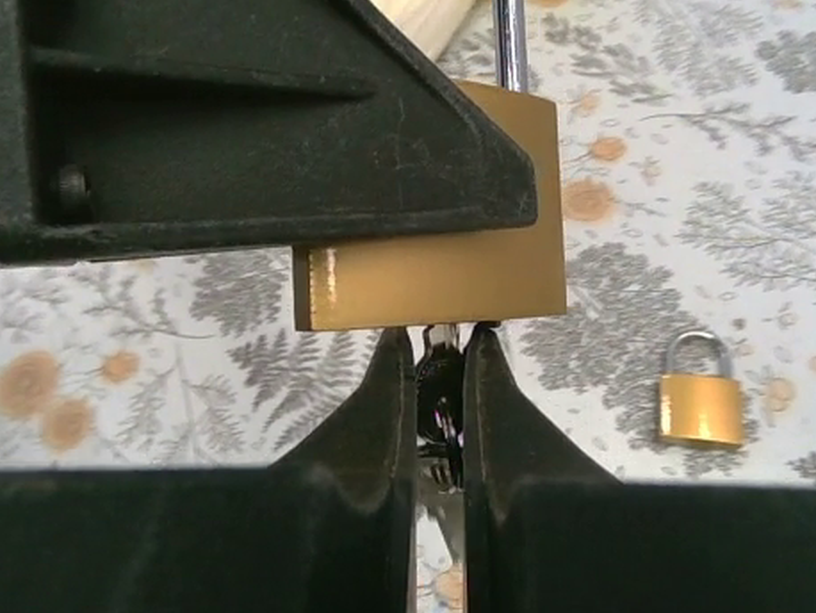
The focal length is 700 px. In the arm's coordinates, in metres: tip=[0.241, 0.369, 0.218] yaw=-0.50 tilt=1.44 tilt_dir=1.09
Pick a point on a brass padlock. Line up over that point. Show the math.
Brass padlock: at (699, 405)
Going straight down, the gripper lands at: (446, 347)
Error right in the image ≈ 0.087 m
Error up in the image ≈ 0.050 m (measured parallel to the ground, though from here the point appears below the landing spot)
Image right, in the arm's axes = (cos(yaw), sin(yaw)) = (cos(-0.50), sin(-0.50)) = (0.878, -0.479)
Image up, in the arm's axes = (-sin(yaw), cos(yaw)) = (0.479, 0.878)
Move = error right × image right + error up × image up = 0.087 × (0.878, -0.479) + 0.050 × (0.479, 0.878) = (0.100, 0.002) m
Goal = tip + move = (0.241, 0.369) + (0.100, 0.002) = (0.341, 0.371) m
Distance to move = √(0.100² + 0.002²) = 0.100 m
Lined up already (within 0.02 m)? 0.100 ≥ 0.02, so no
